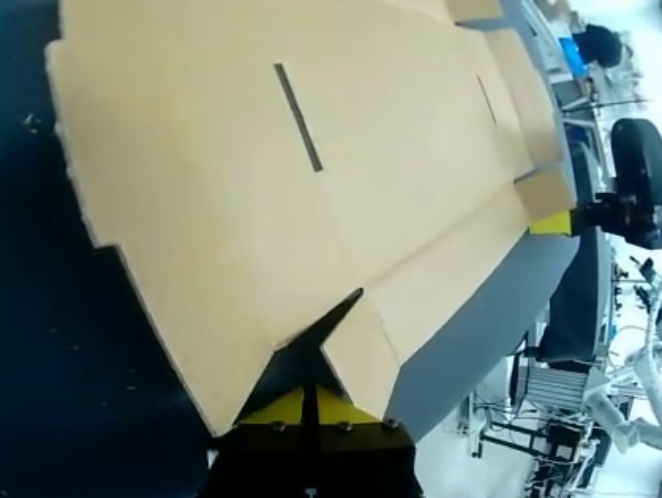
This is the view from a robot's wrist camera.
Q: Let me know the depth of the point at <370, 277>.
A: The depth is 124 millimetres.
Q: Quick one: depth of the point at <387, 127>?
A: The camera is 137 millimetres from the point at <387, 127>.
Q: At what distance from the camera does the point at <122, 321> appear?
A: Its depth is about 73 millimetres.
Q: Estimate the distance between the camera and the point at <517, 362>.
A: About 1391 millimetres.
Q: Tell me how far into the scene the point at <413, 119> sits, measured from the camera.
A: 150 millimetres, roughly.
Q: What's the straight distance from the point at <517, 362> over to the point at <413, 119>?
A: My estimate is 1646 millimetres.
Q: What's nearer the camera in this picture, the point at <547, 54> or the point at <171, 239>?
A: The nearer one is the point at <171, 239>.
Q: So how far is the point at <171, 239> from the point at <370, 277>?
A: They're about 73 millimetres apart.
